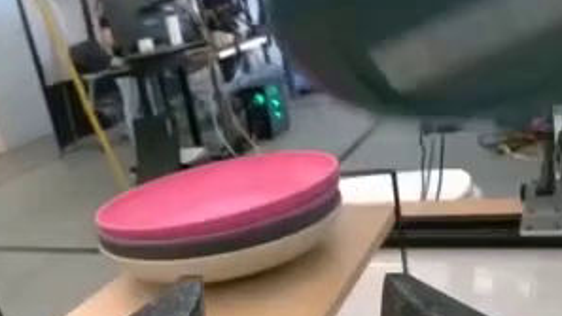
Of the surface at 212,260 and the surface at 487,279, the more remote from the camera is the surface at 487,279.
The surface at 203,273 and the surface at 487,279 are 40.6 cm apart.
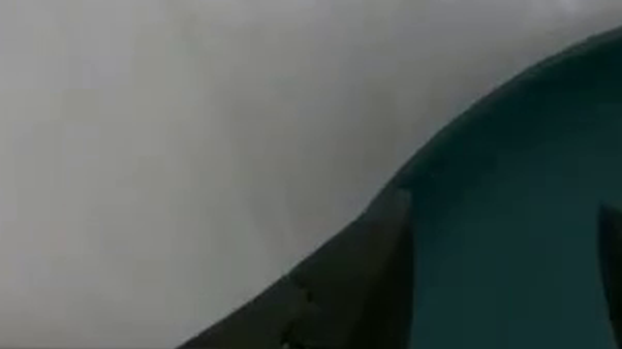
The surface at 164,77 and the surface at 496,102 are 7.5 cm apart.
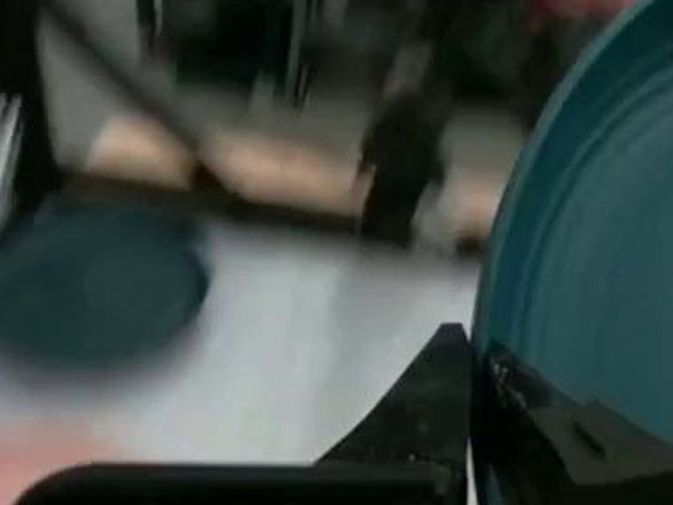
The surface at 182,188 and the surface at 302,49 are 219.6 cm apart.
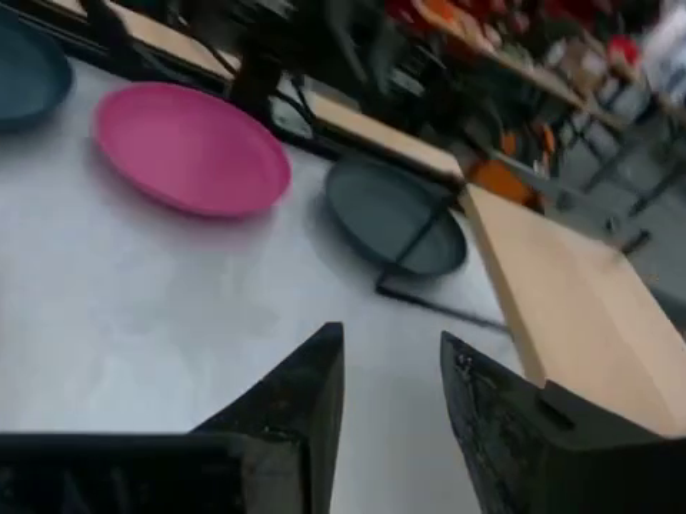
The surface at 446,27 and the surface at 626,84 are 149.4 cm apart.
